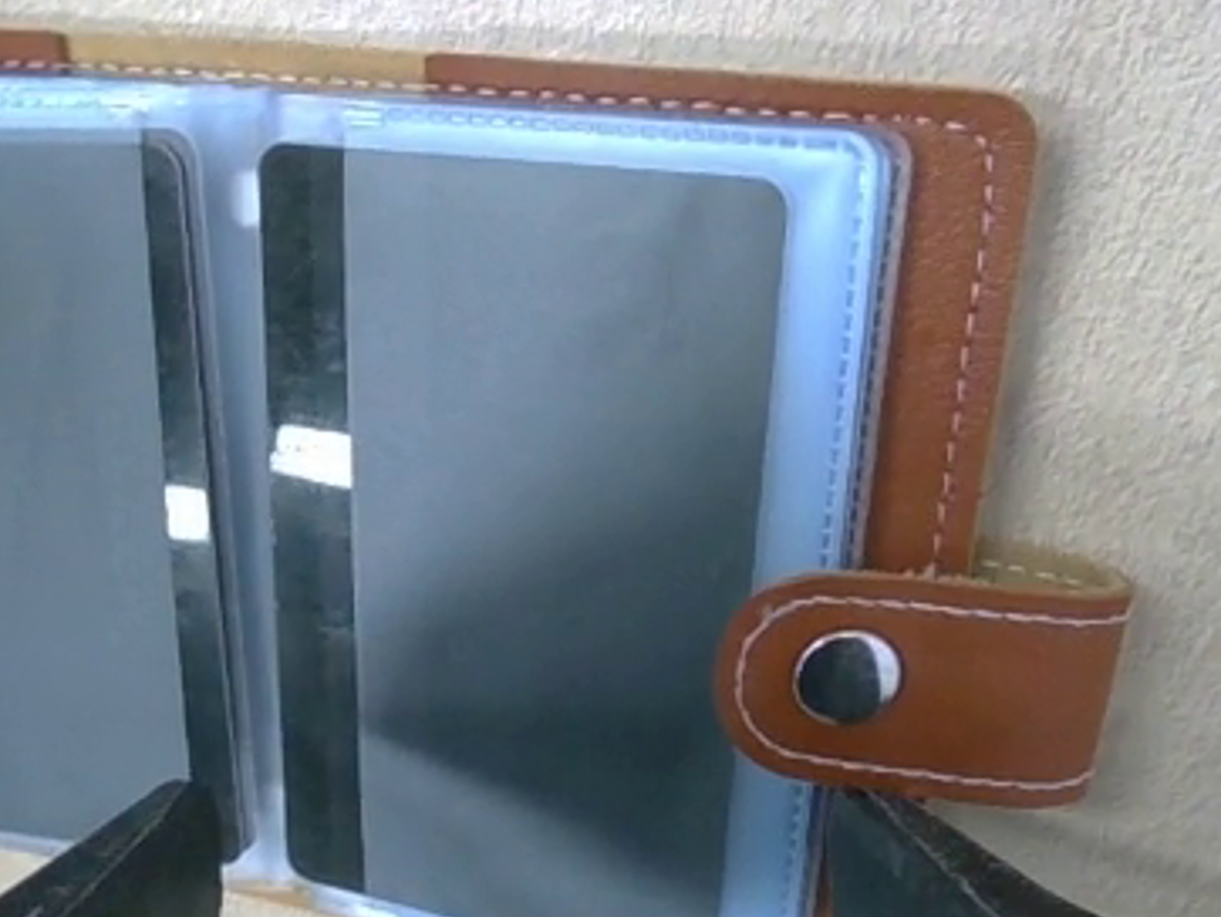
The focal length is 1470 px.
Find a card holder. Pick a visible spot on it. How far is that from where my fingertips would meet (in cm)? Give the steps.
Where the fingertips would meet: at (520, 811), depth ≈ 15.0 cm
Card holder: at (355, 450), depth ≈ 15.6 cm
Forward = object depth - fingertip depth = 15.6 - 15.0 = 0.6 cm
Right of the fingertips ≈ -1.8 cm
Down from the fingertips ≈ -3.8 cm
Total distance = √(forward² + right² + down²) = √(0.6² + (-1.8)² + (-3.8)²) = 4.2 cm
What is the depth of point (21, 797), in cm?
19.4
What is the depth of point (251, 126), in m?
0.149
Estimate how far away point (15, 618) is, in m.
0.182
